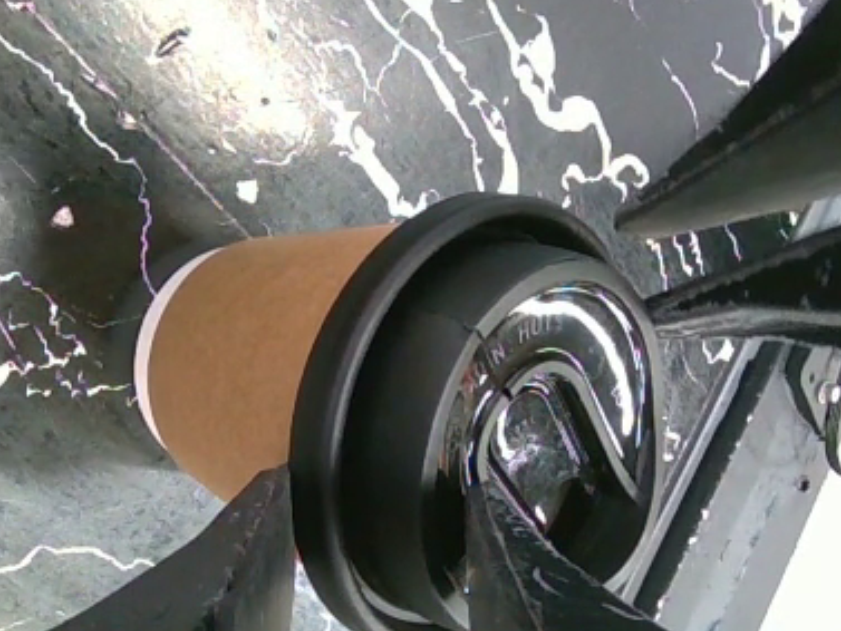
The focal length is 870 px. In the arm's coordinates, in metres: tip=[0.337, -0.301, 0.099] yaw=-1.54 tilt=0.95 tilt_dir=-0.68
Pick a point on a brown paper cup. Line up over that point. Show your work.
Brown paper cup: at (230, 324)
Where the gripper would land: (384, 499)
Error right in the image ~ -0.004 m
Error up in the image ~ 0.026 m
Image right, in the arm's axes = (cos(yaw), sin(yaw)) = (cos(-1.54), sin(-1.54)) = (0.031, -1.000)
Image up, in the arm's axes = (-sin(yaw), cos(yaw)) = (1.000, 0.031)
Move = error right * image right + error up * image up = -0.004 * (0.031, -1.000) + 0.026 * (1.000, 0.031) = (0.026, 0.005) m
New position = tip + move = (0.337, -0.301) + (0.026, 0.005) = (0.363, -0.296) m
Length of the move = sqrt(0.026**2 + 0.005**2) = 0.026 m
Already lined up (within 0.02 m)? 0.026 >= 0.02, so no
